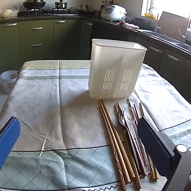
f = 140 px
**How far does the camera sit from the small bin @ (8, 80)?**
Roughly 129.2 cm

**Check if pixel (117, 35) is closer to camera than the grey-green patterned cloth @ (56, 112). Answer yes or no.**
No

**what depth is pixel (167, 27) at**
Roughly 130.4 cm

